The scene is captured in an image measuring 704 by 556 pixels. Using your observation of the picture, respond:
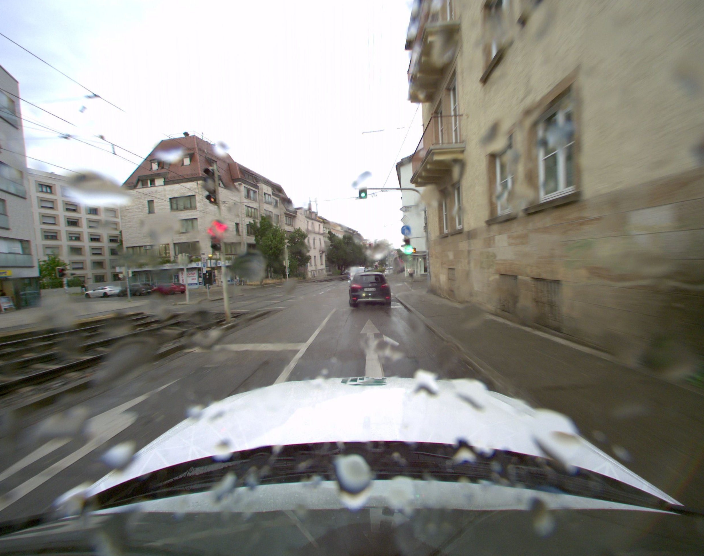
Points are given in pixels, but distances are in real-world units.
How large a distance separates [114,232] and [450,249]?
76068 millimetres

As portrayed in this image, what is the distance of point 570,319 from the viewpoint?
4677 mm

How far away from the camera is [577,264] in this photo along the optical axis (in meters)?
4.42

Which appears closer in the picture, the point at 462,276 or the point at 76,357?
the point at 76,357

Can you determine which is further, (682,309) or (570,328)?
(570,328)

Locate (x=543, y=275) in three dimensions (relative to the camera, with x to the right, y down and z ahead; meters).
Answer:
(3.76, -0.05, 5.31)

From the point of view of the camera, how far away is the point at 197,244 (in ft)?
130

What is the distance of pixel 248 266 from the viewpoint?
49.3m

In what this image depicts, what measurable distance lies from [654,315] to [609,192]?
1.70m

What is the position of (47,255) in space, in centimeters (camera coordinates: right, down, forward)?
(-4943, -368, 4672)

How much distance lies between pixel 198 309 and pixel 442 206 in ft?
43.1

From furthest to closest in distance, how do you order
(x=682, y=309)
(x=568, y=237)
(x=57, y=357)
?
(x=57, y=357)
(x=568, y=237)
(x=682, y=309)

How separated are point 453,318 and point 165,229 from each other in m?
44.2

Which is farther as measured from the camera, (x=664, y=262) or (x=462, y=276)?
(x=462, y=276)

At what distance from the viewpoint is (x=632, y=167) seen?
3393mm

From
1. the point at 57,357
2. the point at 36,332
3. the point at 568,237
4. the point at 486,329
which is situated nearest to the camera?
the point at 568,237

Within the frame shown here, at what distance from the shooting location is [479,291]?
27.9ft

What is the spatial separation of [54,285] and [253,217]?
32.9 meters

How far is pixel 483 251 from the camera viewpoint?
800cm

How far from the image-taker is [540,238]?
17.4ft

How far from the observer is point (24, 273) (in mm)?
23426

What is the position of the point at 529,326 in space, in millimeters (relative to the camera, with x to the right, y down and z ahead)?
(3763, 1017, 5777)

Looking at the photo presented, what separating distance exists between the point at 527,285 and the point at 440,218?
7.20 metres
